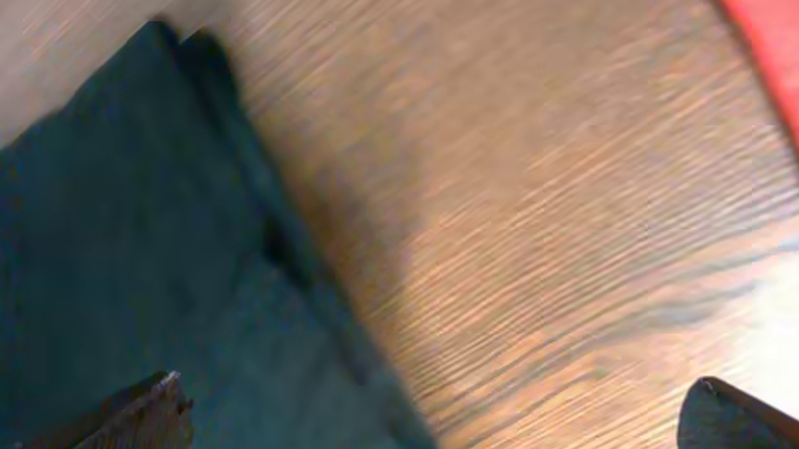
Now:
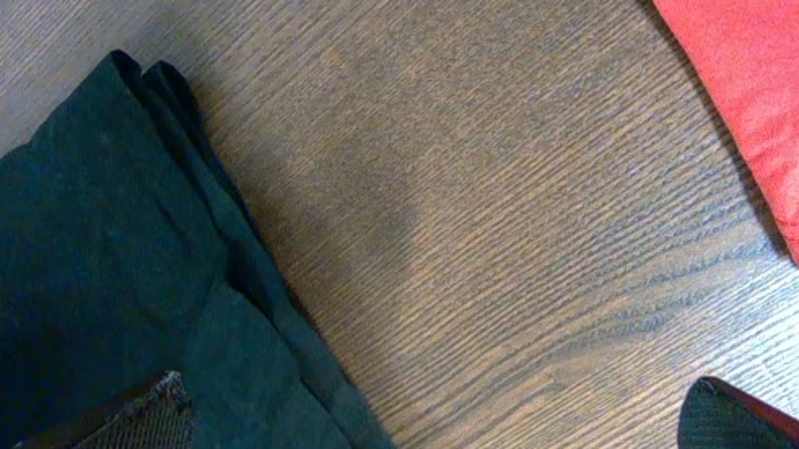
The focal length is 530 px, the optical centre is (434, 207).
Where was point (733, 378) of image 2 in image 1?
[781, 371]
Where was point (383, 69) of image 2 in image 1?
[432, 45]
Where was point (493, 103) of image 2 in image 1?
[545, 83]
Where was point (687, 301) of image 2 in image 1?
[738, 292]
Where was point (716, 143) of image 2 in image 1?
[775, 133]
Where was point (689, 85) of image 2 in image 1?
[749, 72]
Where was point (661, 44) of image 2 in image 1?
[720, 29]
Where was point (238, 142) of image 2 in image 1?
[278, 113]
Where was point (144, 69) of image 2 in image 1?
[184, 36]
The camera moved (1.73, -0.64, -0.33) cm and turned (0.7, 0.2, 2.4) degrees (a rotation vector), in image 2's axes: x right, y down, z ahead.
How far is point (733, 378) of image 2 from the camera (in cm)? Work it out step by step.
Same point in image 1: (781, 371)
Lens distortion: small
Without the rotation = (781, 371) rotated by (-0.7, -0.2, -2.4) degrees = (786, 363)
Disparity in x = 786 - 733 = 53 px
Pixels from centre = 786 - 434 = 352 px
Depth = (focal length · move right - pixels from centre · move ahead) / disparity = (530 · 1.73 - 352 · (-0.33)) / 53 = (916.9 - (-116.16)) / 53 = 1033.06 / 53 = 19.5 cm
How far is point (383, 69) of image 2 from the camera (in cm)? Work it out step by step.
Same point in image 1: (432, 45)
Lens distortion: small
Without the rotation = (432, 45) rotated by (-0.7, -0.2, -2.4) degrees = (424, 52)
Disparity in x = 424 - 383 = 41 px
Pixels from centre = 424 - 434 = -10 px
Depth = (focal length · move right - pixels from centre · move ahead) / disparity = (530 · 1.73 - (-10) · (-0.33)) / 41 = (916.9 - 3.3) / 41 = 913.6 / 41 = 22.3 cm
